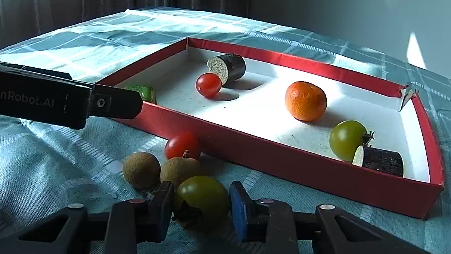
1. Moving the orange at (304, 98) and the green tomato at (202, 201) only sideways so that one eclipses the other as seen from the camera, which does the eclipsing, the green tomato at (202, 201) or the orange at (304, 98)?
the green tomato
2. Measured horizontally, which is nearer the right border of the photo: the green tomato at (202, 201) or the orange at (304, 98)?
the orange
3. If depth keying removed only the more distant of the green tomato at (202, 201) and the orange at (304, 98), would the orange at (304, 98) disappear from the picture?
yes
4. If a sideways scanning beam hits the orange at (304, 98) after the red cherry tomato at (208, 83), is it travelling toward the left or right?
right
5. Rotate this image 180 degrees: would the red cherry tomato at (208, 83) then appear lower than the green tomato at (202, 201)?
yes
